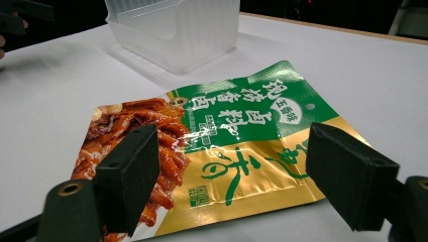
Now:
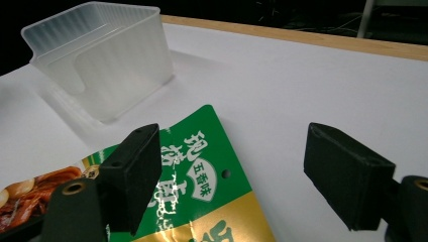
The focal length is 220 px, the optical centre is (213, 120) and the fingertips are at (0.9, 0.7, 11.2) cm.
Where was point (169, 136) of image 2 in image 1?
[247, 83]
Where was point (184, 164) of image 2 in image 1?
[265, 102]
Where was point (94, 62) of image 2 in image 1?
[188, 12]
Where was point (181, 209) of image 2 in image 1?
[270, 129]
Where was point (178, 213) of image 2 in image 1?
[269, 131]
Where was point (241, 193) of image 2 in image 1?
[329, 117]
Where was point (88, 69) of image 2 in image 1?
[182, 17]
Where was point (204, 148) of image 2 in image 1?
[284, 90]
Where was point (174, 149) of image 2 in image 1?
[253, 92]
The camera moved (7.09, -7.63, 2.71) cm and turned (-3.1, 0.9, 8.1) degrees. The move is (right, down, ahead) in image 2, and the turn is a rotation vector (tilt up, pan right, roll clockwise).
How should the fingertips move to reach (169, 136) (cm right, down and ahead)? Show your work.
In image 1: (247, 83)
Lens distortion: small
Corrected for the turn = (247, 83) rotated by (3.1, -0.9, -8.1) degrees = (237, 67)
Shift in y = 67 - 136 = -69 px
Pixels from centre = 67 - 120 = -53 px
Depth = (focal length · move down - pixels from centre · move ahead) / shift = (220 · (-7.63) - (-53) · 2.71) / (-69) = (-1678.6 - (-143.63)) / (-69) = -1534.97 / (-69) = 22.2 cm
Right of the camera = (x - centre x) · depth / focal length = (169 - 213) · 22.2 / 220 = -4.4 cm
Down from the camera = (y - centre y) · depth / focal length = (136 - 120) · 22.2 / 220 = 1.6 cm
From the fingertips = (right, down, depth) - fingertips = (-4.4, 1.6, 22.2) - (0.9, 0.7, 11.2) = (-5.3, 0.9, 11.0) cm
Between the fingers? no
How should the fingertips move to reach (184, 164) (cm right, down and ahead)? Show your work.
In image 1: (265, 102)
Lens distortion: small
Corrected for the turn = (265, 102) rotated by (3.1, -0.9, -8.1) degrees = (258, 83)
Shift in y = 83 - 164 = -81 px
Pixels from centre = 83 - 120 = -37 px
Depth = (focal length · move down - pixels from centre · move ahead) / shift = (220 · (-7.63) - (-37) · 2.71) / (-81) = (-1678.6 - (-100.27)) / (-81) = -1578.33 / (-81) = 19.5 cm
Right of the camera = (x - centre x) · depth / focal length = (184 - 213) · 19.5 / 220 = -2.6 cm
Down from the camera = (y - centre y) · depth / focal length = (164 - 120) · 19.5 / 220 = 3.9 cm
From the fingertips = (right, down, depth) - fingertips = (-2.6, 3.9, 19.5) - (0.9, 0.7, 11.2) = (-3.5, 3.2, 8.3) cm
Between the fingers? no
